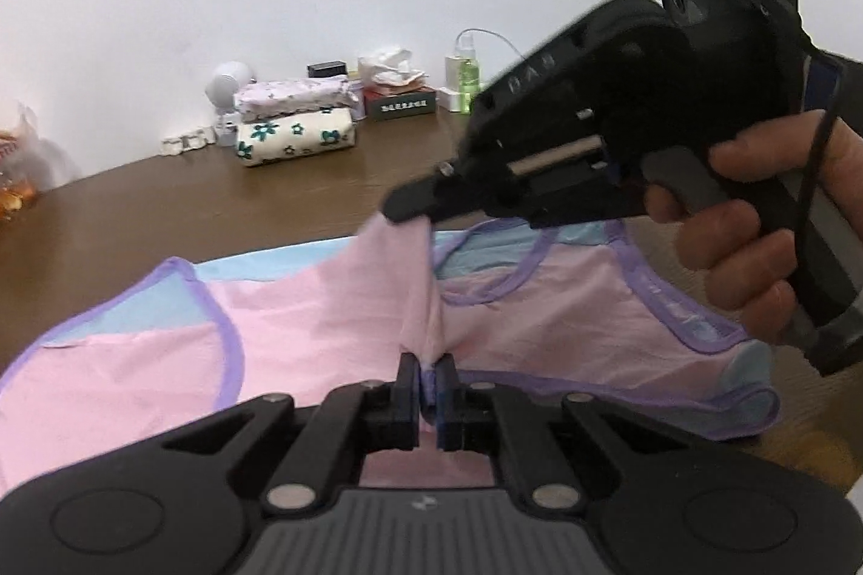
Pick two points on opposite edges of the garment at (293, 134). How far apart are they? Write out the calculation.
Real span ≈ 5.3 cm
Opposite edges: (290, 115), (298, 157)
Apparent span = √((298 − 290)² + (157 − 115)²) = 43 px
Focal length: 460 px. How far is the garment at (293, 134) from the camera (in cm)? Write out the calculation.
Depth = focal length × real span ÷ apparent span = 460 × 5.3 ÷ 43 = 56.7 cm
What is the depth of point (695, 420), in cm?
18.8
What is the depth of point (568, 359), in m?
0.234
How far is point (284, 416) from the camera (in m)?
0.089
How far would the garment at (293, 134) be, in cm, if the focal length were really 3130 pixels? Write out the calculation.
Depth = focal length × real span ÷ apparent span = 3130 × 5.3 ÷ 43 = 385.8 cm
